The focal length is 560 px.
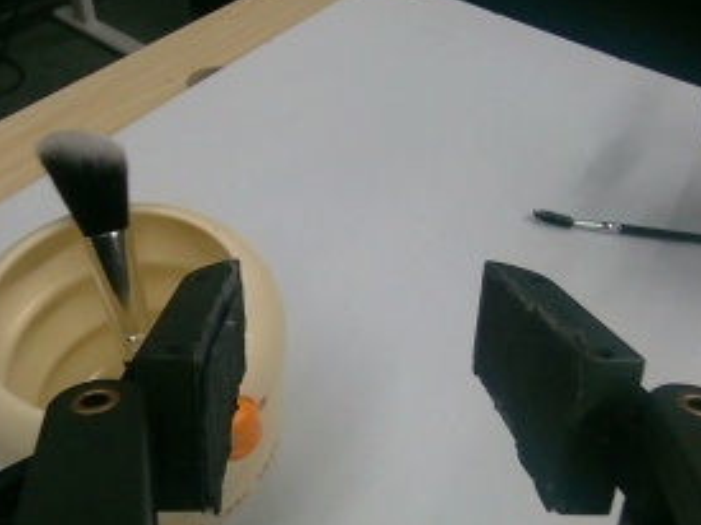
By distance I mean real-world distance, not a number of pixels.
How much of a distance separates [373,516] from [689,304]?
23.1cm

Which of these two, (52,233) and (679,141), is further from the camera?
(679,141)

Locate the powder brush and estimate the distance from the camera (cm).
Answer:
(90, 200), 17.2 cm

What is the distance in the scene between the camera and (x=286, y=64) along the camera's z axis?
0.45 metres

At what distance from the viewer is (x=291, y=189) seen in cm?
35.6

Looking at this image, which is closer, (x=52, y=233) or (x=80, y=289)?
(x=52, y=233)

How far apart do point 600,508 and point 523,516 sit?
184 millimetres

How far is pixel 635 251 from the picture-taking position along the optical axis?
14.18 inches

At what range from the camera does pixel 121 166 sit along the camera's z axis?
176 mm

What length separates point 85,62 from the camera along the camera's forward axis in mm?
1595

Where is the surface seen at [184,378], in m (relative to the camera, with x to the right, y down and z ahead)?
(-0.022, 0.015, 0.070)

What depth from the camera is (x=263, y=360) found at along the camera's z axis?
16.7cm

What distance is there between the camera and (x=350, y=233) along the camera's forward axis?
33.8cm

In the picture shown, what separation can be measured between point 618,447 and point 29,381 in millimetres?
201

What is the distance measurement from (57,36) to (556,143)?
1752mm

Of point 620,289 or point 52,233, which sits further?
point 620,289

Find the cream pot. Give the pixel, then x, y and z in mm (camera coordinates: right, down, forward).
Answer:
[14, 335], at (-117, 25, 184)

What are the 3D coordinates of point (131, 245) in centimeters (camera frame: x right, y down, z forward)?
(-7.5, -0.6, 18.5)

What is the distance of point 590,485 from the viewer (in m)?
0.08
